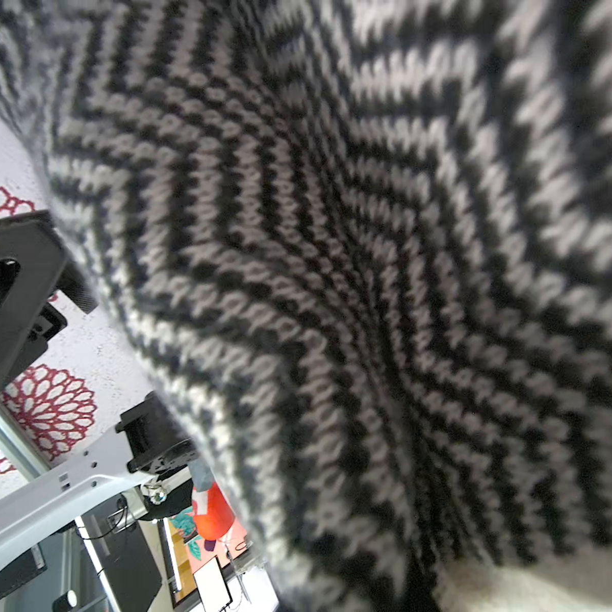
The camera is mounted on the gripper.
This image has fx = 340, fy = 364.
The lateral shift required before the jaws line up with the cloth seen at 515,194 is 0.021 meters right.
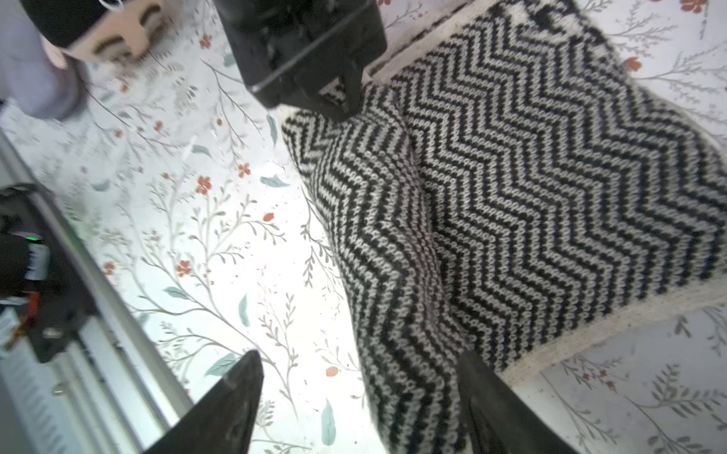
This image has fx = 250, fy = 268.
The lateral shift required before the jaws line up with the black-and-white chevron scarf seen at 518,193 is 0.111 meters right.
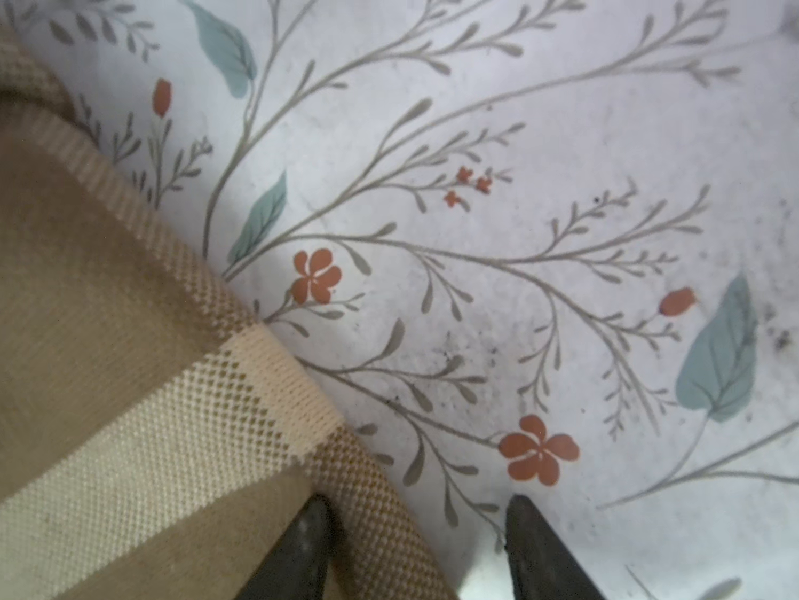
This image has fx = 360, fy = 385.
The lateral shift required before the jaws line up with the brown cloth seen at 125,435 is 0.077 meters left.
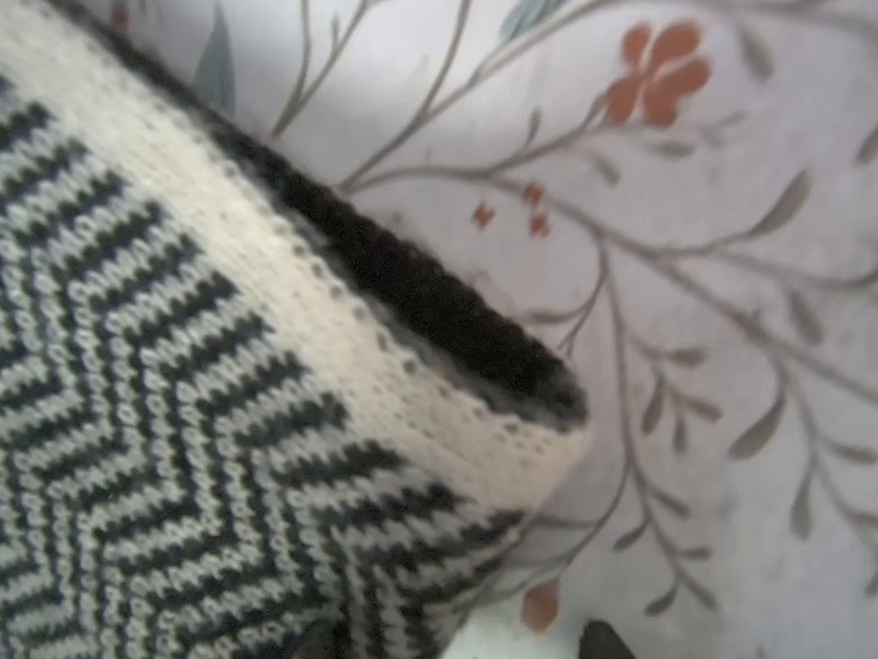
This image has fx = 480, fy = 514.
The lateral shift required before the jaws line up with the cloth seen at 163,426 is 0.066 meters left.
